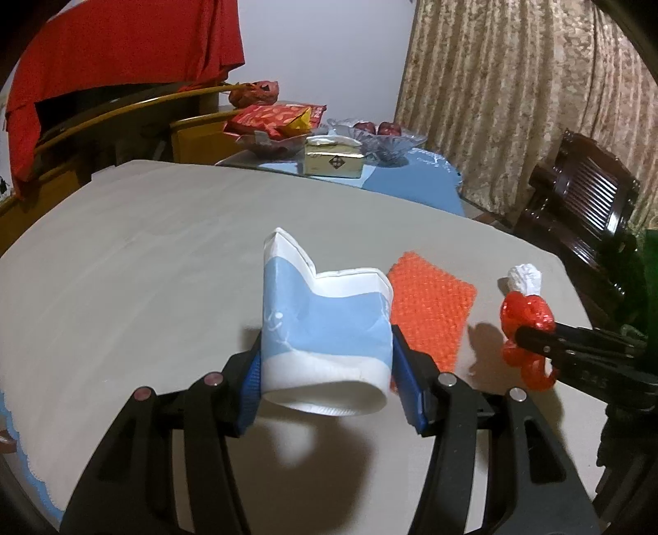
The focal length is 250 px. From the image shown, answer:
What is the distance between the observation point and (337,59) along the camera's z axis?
4.645ft

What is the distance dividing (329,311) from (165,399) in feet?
0.248

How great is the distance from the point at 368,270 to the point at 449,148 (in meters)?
2.289

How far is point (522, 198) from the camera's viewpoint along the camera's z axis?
1557 millimetres

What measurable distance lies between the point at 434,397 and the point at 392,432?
112 millimetres

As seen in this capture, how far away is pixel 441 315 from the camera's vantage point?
0.712 feet

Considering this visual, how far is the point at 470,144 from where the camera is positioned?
5.649 ft

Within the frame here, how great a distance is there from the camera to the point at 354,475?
125 millimetres

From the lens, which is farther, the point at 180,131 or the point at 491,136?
the point at 491,136

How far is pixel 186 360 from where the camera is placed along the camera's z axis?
174mm

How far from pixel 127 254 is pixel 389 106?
2505 millimetres

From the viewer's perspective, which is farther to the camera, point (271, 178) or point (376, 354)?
point (271, 178)

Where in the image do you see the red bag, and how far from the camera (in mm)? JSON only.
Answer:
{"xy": [526, 315], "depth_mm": 164}

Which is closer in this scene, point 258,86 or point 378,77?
point 258,86

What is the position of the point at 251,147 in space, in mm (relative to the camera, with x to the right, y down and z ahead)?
(-179, -274, 498)

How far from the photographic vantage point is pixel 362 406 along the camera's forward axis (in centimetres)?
9.6

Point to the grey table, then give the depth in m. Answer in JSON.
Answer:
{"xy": [144, 255], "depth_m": 0.261}

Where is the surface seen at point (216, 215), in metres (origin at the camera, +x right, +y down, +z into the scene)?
(-0.171, -0.081, 0.343)

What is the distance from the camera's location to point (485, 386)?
0.179m
